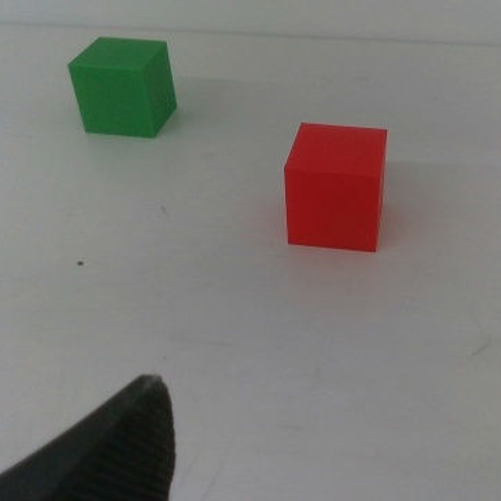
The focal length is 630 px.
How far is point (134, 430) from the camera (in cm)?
9.5
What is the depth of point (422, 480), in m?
0.249
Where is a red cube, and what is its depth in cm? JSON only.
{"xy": [336, 187], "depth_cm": 32.9}
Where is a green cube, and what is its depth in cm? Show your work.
Position in the image: (123, 85)
Edge pixels: (73, 87), (173, 87)
Size in pixels = 173 - 73 = 100 px
Physical size ≈ 7.0 cm
Distance from the camera = focal length · physical size / size in pixels = 630 · 7.0 / 100 = 44.1 cm
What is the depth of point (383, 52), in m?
0.593
